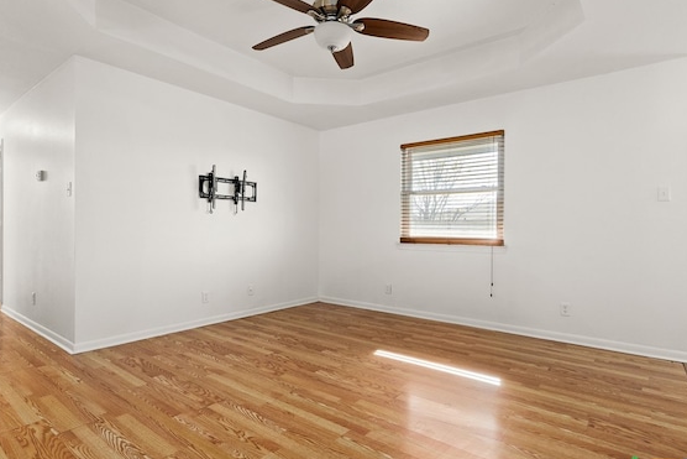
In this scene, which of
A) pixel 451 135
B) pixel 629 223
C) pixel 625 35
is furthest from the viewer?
pixel 451 135

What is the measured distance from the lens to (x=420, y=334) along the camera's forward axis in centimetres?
403

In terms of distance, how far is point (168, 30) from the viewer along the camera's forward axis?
3.35 meters

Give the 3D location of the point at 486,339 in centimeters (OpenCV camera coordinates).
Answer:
(140, 108, 386)

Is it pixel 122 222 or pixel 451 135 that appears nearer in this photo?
pixel 122 222

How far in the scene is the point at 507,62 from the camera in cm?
366

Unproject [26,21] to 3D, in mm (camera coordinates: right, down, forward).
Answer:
(-2298, -1504, 2786)

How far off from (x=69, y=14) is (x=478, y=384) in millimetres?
3864

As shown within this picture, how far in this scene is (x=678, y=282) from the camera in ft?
11.1

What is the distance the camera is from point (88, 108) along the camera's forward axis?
342 cm

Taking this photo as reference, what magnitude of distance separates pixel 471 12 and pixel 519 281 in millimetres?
2624

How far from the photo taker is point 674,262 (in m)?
3.40

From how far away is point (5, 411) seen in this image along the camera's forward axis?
89.0 inches

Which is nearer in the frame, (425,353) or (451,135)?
(425,353)

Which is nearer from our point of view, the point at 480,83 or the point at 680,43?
the point at 680,43

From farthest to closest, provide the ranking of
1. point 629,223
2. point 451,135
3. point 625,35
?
point 451,135, point 629,223, point 625,35

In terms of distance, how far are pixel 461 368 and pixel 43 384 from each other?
3.00 metres

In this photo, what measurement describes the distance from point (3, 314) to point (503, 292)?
5916mm

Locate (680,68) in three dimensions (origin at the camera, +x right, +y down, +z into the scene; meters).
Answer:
(2.86, -1.37, 3.36)

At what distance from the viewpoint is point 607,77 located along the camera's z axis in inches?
144

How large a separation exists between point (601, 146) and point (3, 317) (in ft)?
22.2

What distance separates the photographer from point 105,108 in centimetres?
353

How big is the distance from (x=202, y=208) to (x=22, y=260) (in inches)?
82.5
